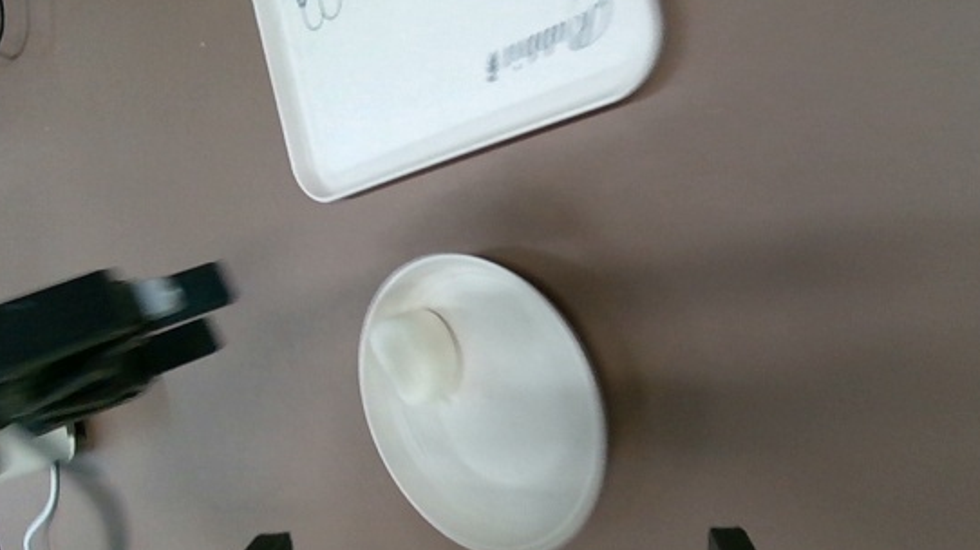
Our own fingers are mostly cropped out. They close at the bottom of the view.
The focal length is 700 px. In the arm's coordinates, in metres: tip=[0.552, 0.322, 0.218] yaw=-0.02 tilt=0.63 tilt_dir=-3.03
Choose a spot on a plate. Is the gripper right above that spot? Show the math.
Plate: at (508, 436)
Where the gripper would land: (787, 338)
Error right in the image ≈ -0.161 m
Error up in the image ≈ -0.082 m
Image right, in the arm's axes = (cos(yaw), sin(yaw)) = (cos(-0.02), sin(-0.02)) = (1.000, -0.020)
Image up, in the arm's axes = (-sin(yaw), cos(yaw)) = (0.020, 1.000)
Move = error right * image right + error up * image up = -0.161 * (1.000, -0.020) + (-0.082) * (0.020, 1.000) = (-0.163, -0.079) m
Goal = tip + move = (0.552, 0.322) + (-0.163, -0.079) = (0.389, 0.243) m
Distance to move = sqrt((-0.163)^2 + (-0.079)^2) = 0.181 m
Lined up (within 0.02 m)? 0.181 >= 0.02, so no
